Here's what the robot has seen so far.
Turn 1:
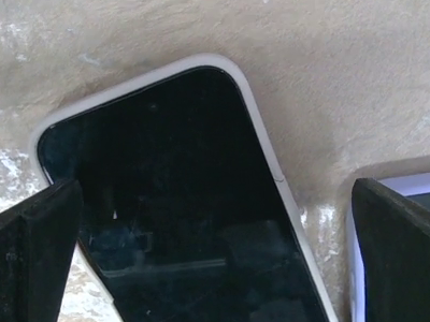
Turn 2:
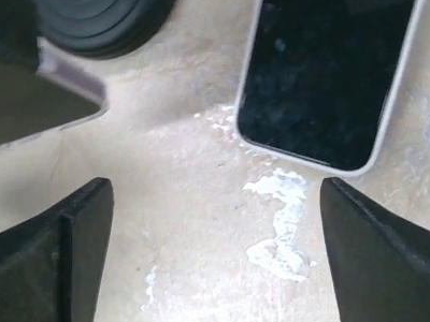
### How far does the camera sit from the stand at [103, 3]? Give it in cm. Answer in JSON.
{"value_cm": 26.0}

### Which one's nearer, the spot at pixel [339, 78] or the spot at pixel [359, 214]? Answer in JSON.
{"value": "spot at pixel [359, 214]"}

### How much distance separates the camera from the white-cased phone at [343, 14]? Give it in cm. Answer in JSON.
{"value_cm": 22.0}

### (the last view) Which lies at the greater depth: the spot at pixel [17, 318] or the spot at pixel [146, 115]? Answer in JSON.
{"value": "spot at pixel [146, 115]"}

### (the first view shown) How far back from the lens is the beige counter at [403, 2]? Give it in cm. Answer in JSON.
{"value_cm": 15.0}

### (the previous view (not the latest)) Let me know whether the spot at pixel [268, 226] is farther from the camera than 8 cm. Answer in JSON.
{"value": true}

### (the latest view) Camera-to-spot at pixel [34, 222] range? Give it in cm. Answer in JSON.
{"value_cm": 10.5}

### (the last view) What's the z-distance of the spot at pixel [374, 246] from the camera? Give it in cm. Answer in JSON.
{"value_cm": 10.0}

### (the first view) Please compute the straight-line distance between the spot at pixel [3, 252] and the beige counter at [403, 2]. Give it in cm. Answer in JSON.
{"value_cm": 13.8}

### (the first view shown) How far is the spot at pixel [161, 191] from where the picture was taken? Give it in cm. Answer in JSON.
{"value_cm": 15.7}

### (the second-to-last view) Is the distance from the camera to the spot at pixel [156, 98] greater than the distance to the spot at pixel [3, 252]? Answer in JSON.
{"value": true}

